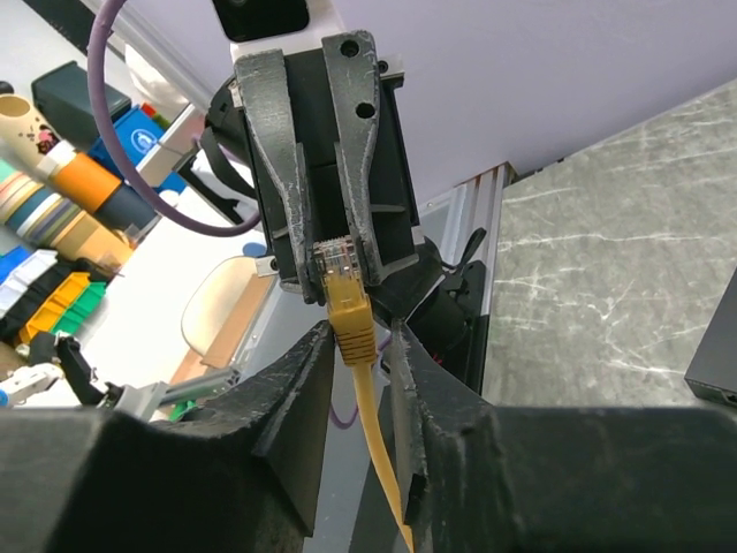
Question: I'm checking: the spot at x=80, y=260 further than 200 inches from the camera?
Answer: no

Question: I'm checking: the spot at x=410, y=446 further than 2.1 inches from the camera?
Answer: yes

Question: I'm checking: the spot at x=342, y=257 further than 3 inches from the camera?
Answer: yes

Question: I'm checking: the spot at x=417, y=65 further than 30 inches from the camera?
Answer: no

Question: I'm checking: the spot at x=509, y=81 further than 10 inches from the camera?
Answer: yes

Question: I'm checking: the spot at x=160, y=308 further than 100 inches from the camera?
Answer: no

